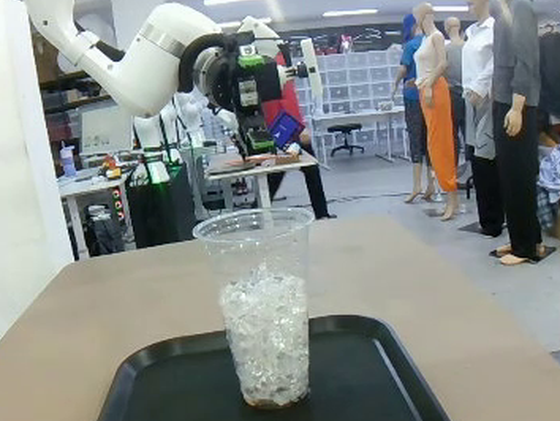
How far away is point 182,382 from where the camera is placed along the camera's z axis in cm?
48.5

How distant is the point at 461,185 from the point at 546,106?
0.93 metres

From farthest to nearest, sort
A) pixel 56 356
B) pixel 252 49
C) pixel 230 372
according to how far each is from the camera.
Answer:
pixel 252 49 → pixel 56 356 → pixel 230 372

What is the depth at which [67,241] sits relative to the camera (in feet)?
6.81

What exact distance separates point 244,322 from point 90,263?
63.1 centimetres

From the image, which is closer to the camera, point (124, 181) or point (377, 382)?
point (377, 382)

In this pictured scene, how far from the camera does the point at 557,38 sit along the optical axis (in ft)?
12.39

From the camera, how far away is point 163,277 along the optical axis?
813 mm

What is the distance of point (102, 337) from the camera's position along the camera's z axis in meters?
0.62

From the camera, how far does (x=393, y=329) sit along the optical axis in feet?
1.61

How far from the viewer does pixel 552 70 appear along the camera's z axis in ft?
12.66

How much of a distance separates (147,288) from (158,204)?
2.21m

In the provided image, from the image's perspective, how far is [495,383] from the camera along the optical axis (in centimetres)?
40.6

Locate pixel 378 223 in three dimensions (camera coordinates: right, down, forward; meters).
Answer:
(0.156, 0.019, 0.904)

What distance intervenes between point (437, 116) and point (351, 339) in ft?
12.71

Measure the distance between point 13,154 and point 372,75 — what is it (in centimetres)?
428.8

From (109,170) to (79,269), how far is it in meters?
2.29

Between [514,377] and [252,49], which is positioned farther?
[252,49]

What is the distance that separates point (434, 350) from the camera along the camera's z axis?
1.558 ft

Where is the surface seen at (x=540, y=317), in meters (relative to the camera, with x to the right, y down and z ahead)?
(1.205, 0.461, 2.447)

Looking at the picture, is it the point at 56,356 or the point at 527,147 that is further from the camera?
the point at 527,147

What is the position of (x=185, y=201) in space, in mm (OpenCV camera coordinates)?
(-532, -55, 3254)

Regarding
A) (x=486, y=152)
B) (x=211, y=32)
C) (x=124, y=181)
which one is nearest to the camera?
(x=211, y=32)
